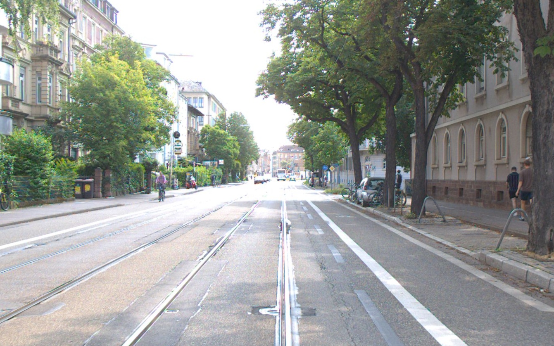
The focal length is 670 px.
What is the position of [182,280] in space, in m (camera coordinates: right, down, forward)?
(-1.38, 1.50, 9.85)

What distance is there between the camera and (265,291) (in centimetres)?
884

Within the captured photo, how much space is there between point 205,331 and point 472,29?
1695 centimetres

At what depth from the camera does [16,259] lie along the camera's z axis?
12388mm

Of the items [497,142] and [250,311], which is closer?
[250,311]

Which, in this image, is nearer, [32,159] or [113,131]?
[32,159]

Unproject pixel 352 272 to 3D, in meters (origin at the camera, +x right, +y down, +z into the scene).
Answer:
(1.21, 1.52, 10.60)

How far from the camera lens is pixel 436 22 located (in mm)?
21549

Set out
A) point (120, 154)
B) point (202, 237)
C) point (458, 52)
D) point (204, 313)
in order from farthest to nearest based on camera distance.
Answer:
point (120, 154), point (458, 52), point (202, 237), point (204, 313)

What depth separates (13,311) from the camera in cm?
777

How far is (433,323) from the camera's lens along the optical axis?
7134 mm

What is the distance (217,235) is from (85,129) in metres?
30.6

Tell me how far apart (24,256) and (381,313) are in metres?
7.87

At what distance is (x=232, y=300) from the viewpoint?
8318 mm

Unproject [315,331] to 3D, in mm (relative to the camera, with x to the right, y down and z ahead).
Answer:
(385, 1527, 6734)

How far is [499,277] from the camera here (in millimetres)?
10685

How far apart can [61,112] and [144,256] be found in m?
35.1

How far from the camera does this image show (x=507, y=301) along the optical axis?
8.63 metres

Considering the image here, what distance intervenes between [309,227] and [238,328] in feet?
42.0

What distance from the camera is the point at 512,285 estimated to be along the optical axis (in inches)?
386

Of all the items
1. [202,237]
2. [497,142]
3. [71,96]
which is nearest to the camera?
[202,237]

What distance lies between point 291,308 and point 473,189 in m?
25.1

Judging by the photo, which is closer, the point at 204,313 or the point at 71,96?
the point at 204,313
